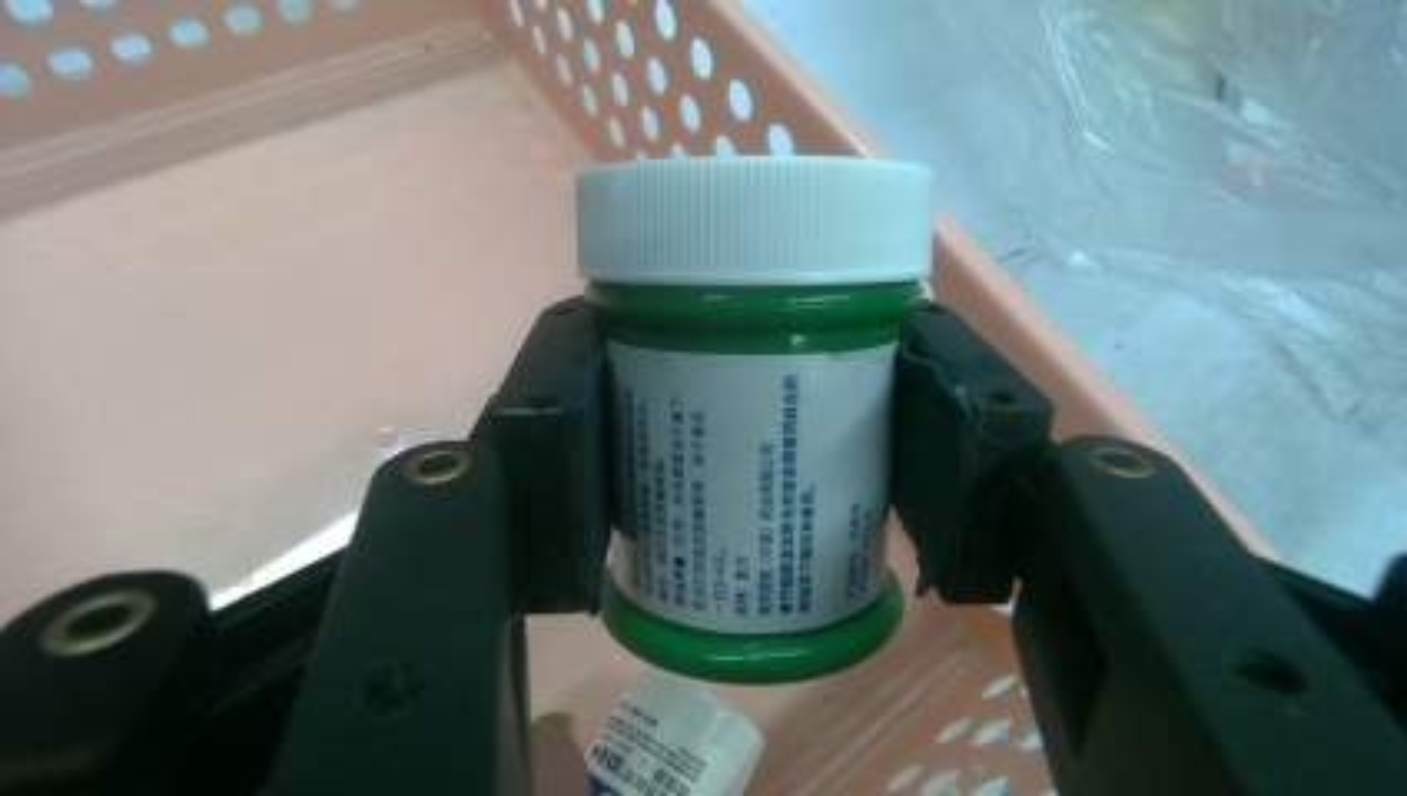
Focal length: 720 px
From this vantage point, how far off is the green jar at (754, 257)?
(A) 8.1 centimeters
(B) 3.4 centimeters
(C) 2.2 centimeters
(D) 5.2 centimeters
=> A
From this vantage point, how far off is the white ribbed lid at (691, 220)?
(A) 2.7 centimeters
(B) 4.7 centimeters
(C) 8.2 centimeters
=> C
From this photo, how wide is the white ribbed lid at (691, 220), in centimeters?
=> 1.4 centimeters
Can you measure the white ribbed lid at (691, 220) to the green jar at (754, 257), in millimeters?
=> 8 millimeters
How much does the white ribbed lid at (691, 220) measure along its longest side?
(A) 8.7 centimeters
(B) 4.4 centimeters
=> B
